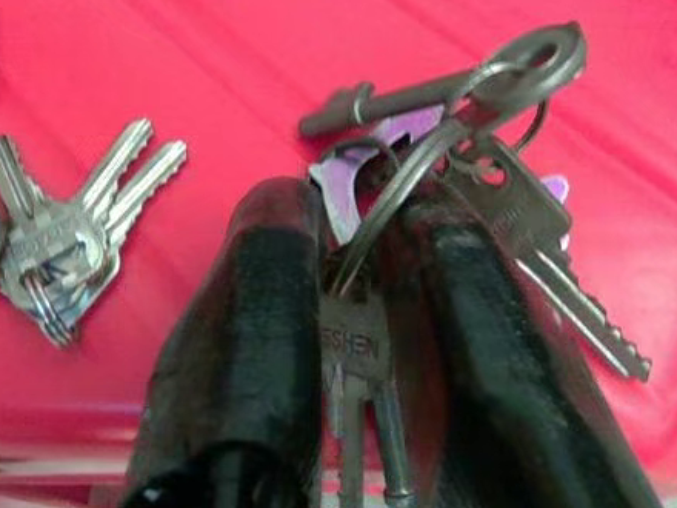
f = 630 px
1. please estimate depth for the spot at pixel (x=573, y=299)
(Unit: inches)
About 4.9 in
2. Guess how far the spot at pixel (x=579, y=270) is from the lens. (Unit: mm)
About 128 mm
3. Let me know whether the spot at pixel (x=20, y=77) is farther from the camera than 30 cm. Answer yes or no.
No
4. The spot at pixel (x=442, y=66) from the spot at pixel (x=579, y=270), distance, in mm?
About 57 mm
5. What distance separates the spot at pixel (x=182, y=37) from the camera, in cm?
About 15.3 cm
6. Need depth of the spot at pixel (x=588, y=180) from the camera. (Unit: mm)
About 136 mm
